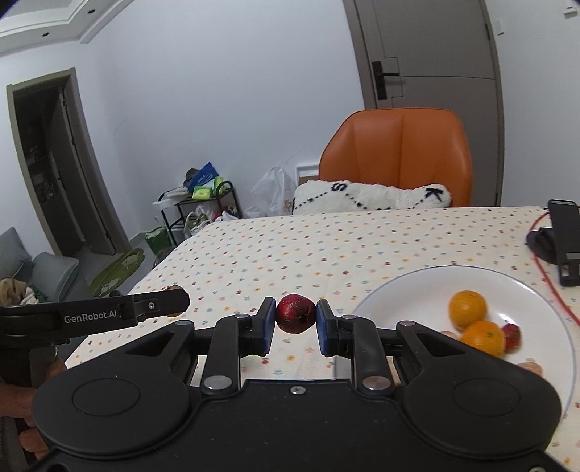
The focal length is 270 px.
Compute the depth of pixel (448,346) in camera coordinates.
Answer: 7.1 centimetres
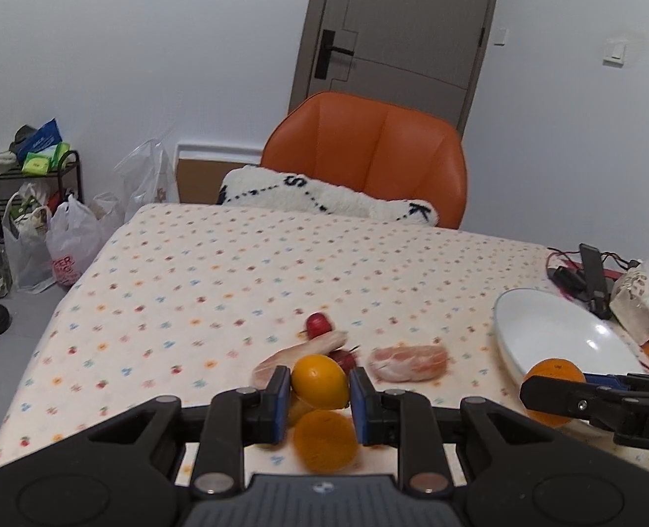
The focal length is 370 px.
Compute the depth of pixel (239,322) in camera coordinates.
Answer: 29.8 centimetres
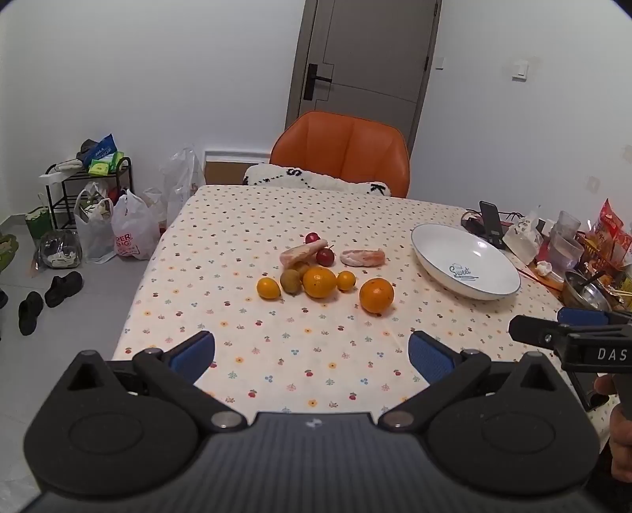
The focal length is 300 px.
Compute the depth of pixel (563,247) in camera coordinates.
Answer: 47.9 centimetres
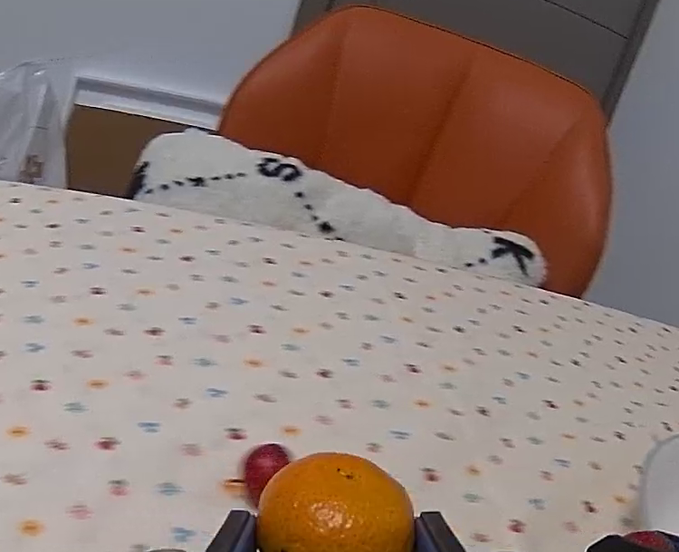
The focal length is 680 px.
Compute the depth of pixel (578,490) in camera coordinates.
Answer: 30.9 centimetres
